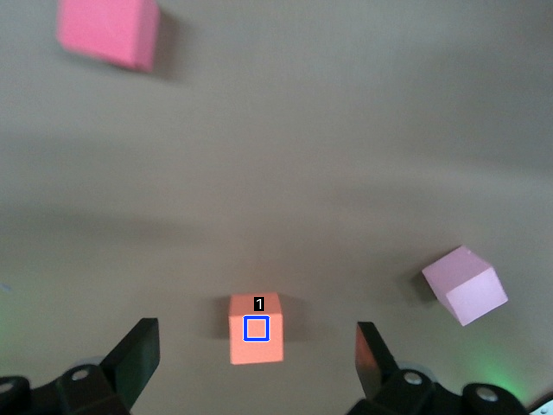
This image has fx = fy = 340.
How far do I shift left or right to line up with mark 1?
0.016 m to the left
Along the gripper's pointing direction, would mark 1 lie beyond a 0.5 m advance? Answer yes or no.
no
